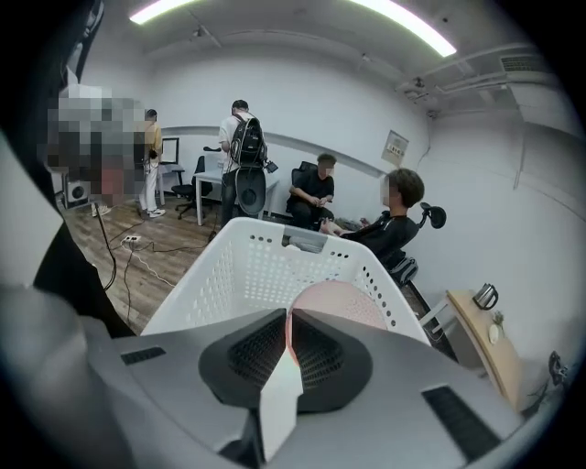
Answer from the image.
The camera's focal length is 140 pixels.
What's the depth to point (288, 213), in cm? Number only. 273.0
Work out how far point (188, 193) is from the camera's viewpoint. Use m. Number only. 1.854
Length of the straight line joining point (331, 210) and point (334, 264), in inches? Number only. 101.7
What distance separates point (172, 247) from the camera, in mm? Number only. 1378
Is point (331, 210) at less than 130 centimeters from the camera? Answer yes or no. No.
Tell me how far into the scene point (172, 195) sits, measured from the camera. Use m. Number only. 2.482
